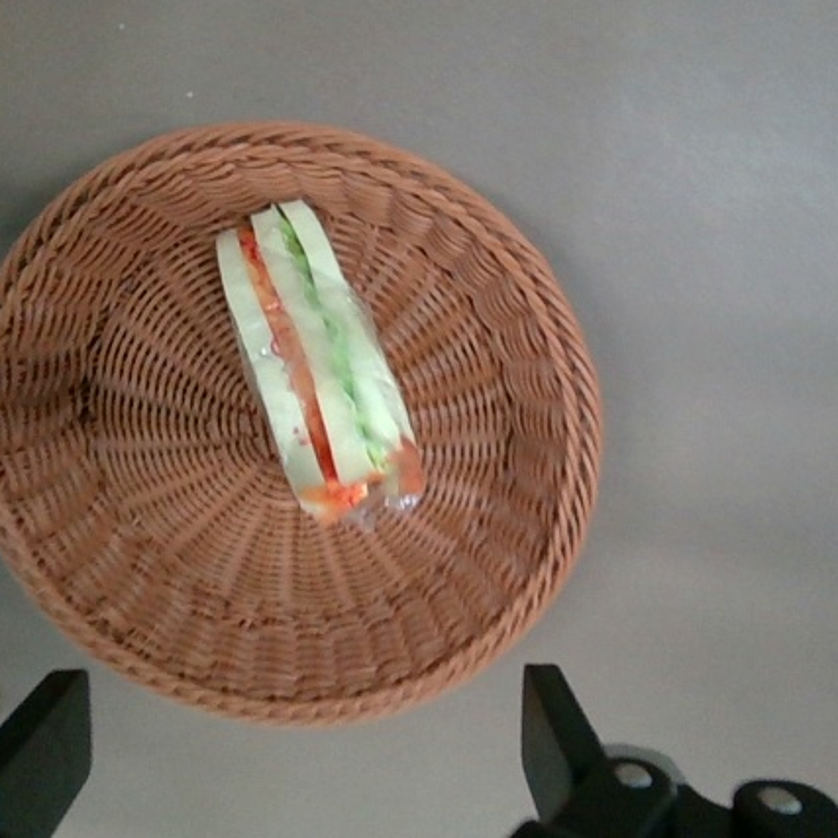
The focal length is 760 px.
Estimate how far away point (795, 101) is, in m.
0.358
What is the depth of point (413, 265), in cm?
36.1
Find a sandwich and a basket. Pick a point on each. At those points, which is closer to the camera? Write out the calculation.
Sandwich: pixel (316, 362), depth ≈ 29.9 cm
Basket: pixel (99, 487), depth ≈ 39.1 cm
Depths: 29.9 < 39.1
Closer to the camera: sandwich
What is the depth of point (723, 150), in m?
0.363
